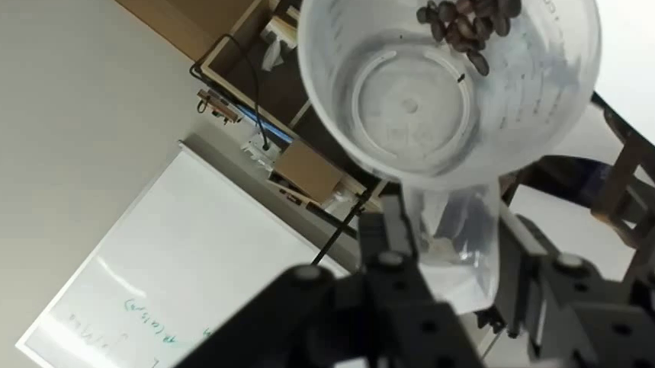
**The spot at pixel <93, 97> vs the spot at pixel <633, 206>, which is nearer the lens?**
spot at pixel <633, 206>

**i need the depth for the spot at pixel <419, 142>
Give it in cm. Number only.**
18

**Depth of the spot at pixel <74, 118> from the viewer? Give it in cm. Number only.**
249

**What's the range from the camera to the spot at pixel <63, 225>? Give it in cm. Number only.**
245

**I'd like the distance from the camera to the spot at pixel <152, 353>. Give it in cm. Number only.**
240

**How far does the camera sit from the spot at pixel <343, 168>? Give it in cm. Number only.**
192

